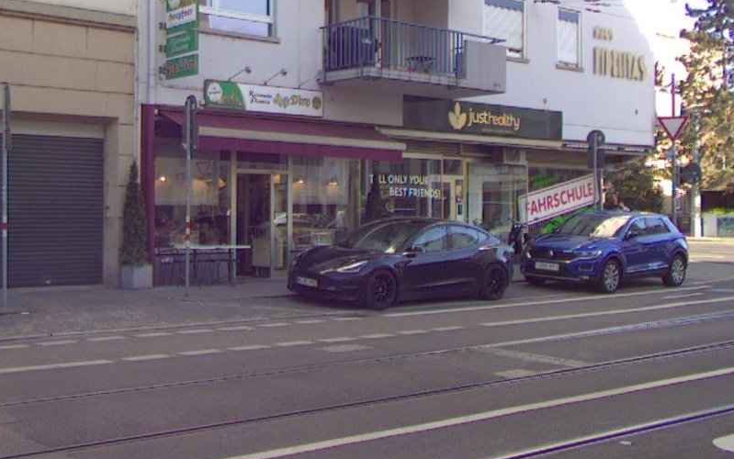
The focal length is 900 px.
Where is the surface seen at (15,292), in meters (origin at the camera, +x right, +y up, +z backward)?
(-5.46, -0.97, -13.45)

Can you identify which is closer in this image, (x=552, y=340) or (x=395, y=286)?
(x=552, y=340)

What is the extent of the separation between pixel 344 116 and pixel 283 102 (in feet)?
6.03

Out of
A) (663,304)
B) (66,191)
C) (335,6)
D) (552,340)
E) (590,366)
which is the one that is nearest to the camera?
(590,366)

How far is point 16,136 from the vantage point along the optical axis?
14.8m

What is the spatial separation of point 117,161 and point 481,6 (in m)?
11.1

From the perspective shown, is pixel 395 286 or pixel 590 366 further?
pixel 395 286

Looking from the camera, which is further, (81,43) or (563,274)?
(563,274)

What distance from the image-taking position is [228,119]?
17221 mm

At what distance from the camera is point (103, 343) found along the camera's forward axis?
382 inches

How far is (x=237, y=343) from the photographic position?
968cm

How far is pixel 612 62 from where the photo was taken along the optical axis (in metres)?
27.1

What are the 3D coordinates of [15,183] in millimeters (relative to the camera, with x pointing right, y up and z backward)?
(-6036, 756, -14814)

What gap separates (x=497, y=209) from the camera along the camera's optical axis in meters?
26.7

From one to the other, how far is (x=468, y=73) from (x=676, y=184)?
5951cm

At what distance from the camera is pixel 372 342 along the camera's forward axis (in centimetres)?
1005

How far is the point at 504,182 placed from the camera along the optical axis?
87.2ft

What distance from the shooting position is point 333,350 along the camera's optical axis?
9.46m

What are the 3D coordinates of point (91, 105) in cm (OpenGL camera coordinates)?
(-486, 212, -1543)

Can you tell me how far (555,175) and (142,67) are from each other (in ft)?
50.0

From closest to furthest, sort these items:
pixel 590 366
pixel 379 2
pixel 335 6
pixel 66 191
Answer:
pixel 590 366, pixel 66 191, pixel 335 6, pixel 379 2

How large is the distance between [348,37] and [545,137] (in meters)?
8.34

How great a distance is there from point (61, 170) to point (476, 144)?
41.2ft
